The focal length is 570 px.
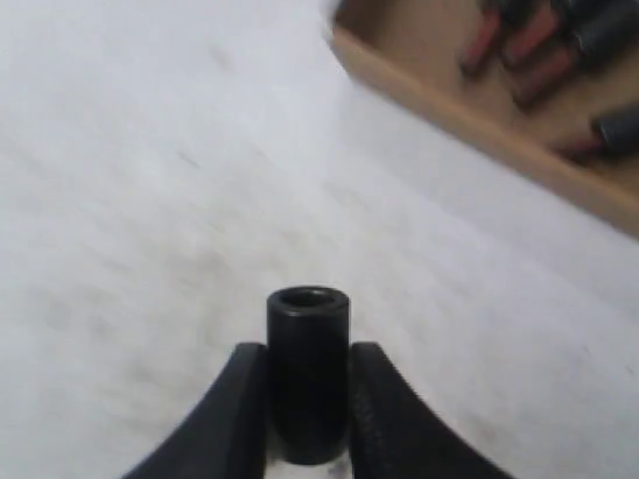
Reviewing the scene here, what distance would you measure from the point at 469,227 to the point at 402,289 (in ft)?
0.15

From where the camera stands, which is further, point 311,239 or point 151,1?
point 151,1

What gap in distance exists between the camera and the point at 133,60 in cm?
36.3

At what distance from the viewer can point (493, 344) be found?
28.2 centimetres

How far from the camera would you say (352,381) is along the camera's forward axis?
0.352 ft

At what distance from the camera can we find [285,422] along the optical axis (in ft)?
0.37

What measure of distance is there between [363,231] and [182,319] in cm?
11.9

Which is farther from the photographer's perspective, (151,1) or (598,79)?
(151,1)

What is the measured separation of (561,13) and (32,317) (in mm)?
351

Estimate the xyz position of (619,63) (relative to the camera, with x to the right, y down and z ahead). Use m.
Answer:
(0.144, -0.084, 0.277)

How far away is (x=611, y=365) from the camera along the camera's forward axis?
266mm

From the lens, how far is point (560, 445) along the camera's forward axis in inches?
10.52

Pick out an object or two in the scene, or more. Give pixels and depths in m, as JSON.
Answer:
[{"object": "box", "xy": [493, 135], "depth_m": 0.274}, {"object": "black sleeve", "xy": [308, 374], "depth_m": 0.109}]

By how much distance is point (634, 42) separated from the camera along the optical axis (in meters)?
0.28

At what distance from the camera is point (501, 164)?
0.29 metres

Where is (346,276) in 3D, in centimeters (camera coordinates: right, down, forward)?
(1.5, 2.0, 30.8)

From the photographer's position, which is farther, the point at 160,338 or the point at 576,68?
the point at 160,338

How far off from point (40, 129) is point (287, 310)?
1.104 feet
